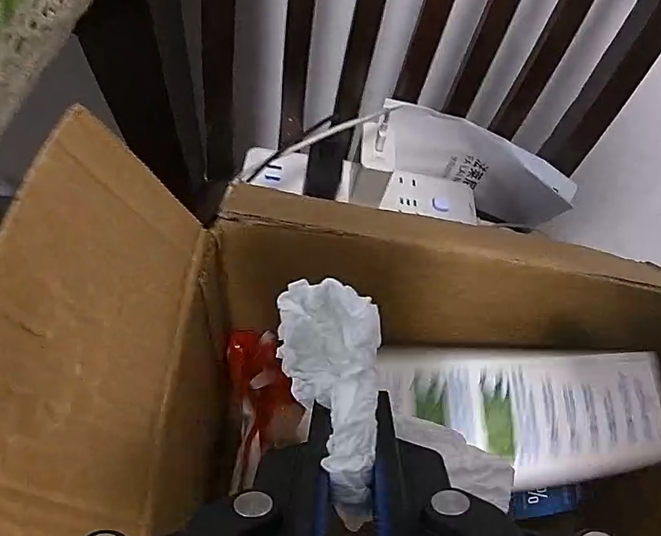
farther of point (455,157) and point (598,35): Point (455,157).
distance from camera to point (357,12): 0.326 meters.
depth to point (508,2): 0.303 meters.
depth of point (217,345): 0.247 meters.
